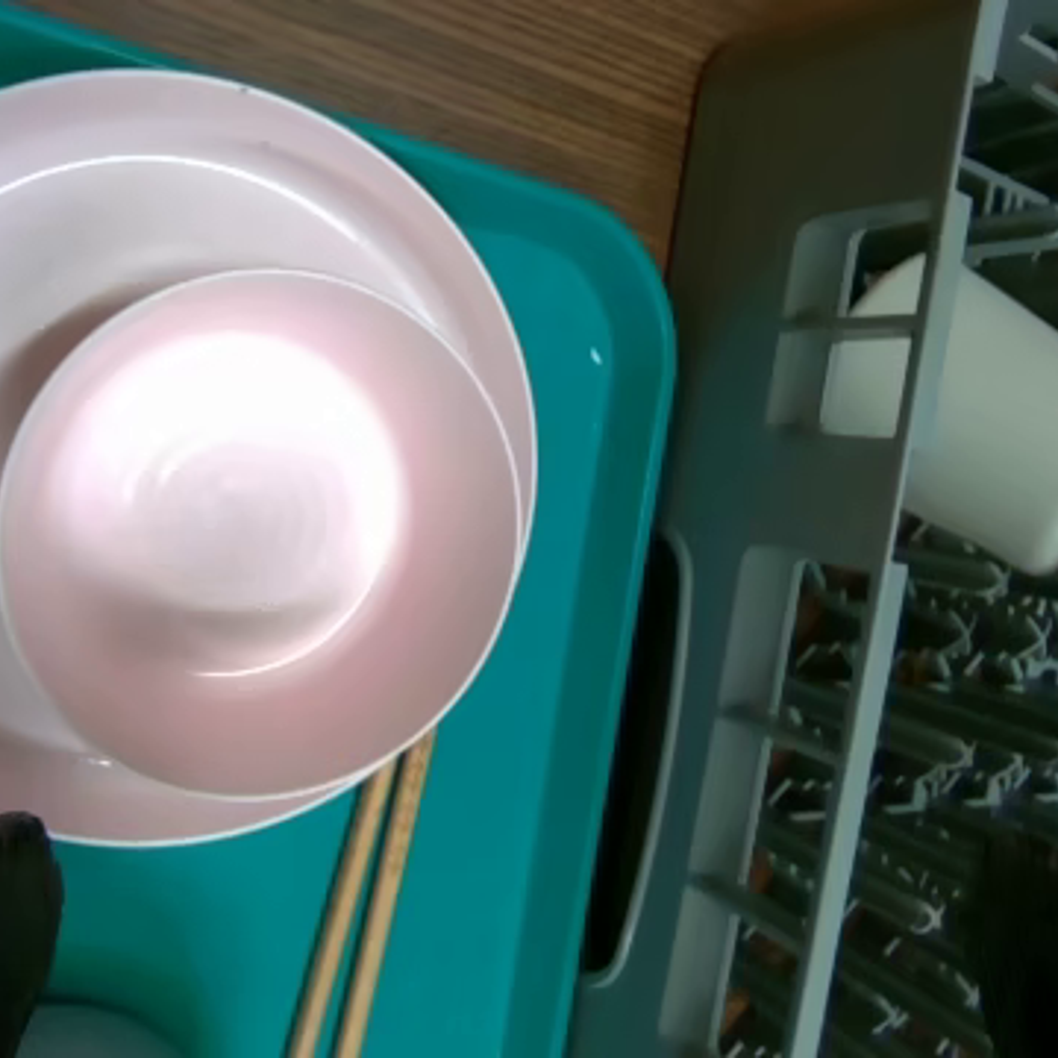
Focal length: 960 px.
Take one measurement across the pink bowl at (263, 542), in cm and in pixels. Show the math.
Actual size ≈ 12.0 cm
Edge pixels: (260, 271), (260, 797)
Size in the image = 797 - 271 = 526 px
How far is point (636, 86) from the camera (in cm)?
30.7
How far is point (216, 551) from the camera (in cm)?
24.9
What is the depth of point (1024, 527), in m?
0.271
